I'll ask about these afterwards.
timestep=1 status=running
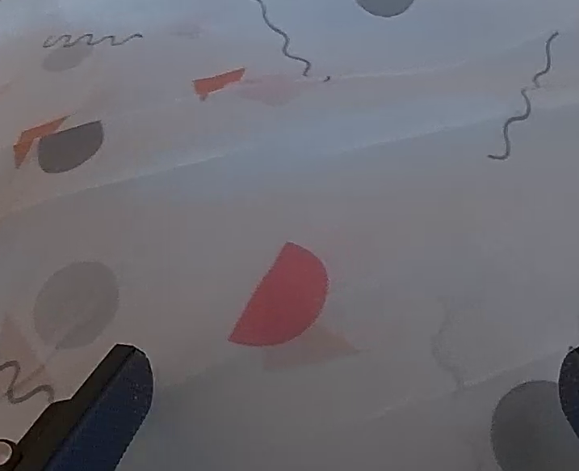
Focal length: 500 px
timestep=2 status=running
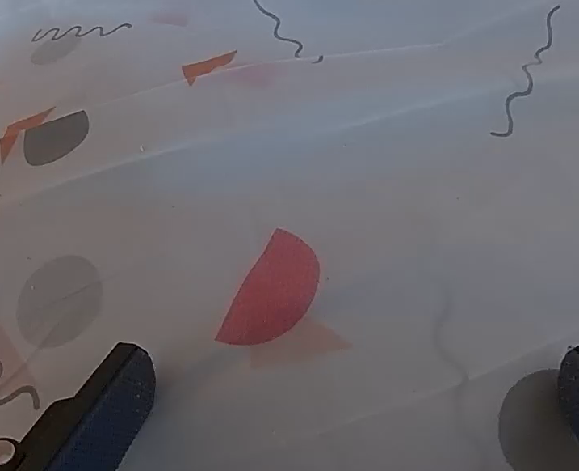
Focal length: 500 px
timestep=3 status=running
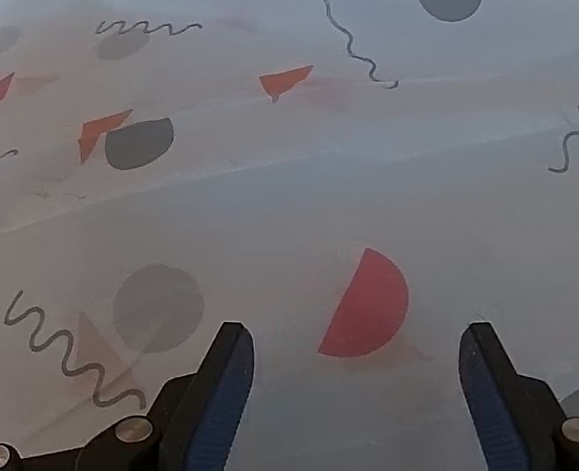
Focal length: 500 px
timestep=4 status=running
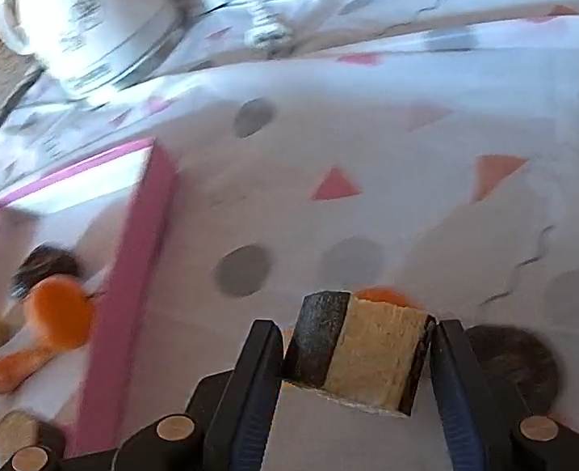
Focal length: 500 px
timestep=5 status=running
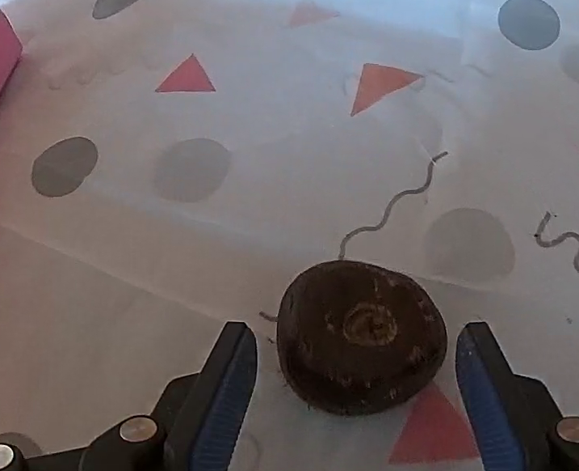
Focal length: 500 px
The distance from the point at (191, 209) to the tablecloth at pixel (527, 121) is 13.2 cm.
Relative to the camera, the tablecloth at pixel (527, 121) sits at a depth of 17.5 cm.
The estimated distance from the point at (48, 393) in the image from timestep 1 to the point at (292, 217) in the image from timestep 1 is 9.3 cm.
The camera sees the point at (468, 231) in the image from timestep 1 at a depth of 14.9 cm.
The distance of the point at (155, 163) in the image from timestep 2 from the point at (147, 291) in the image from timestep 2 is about 5.1 cm.
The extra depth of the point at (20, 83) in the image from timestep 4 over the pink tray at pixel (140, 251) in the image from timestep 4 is 34.4 cm.
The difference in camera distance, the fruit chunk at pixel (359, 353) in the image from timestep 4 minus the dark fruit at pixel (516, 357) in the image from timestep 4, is -4.8 cm.
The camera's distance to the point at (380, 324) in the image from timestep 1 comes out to 13.3 cm.
